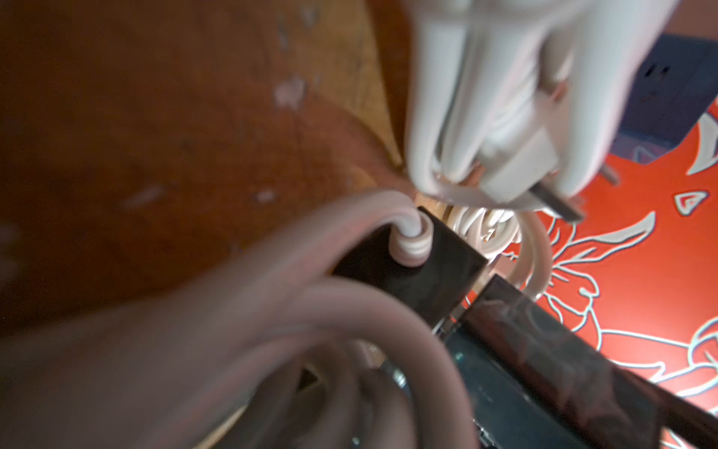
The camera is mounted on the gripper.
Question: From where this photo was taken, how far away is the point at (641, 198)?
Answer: 45.3 cm

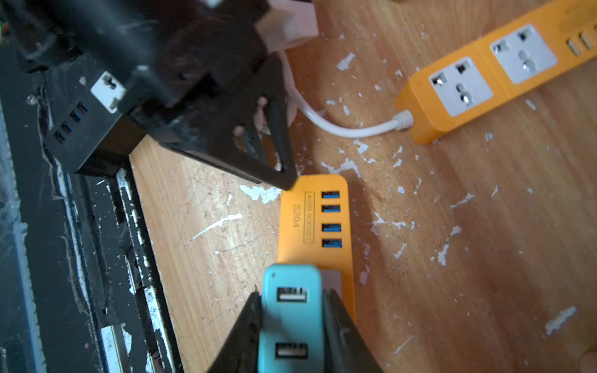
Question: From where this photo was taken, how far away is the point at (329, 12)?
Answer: 20.5 cm

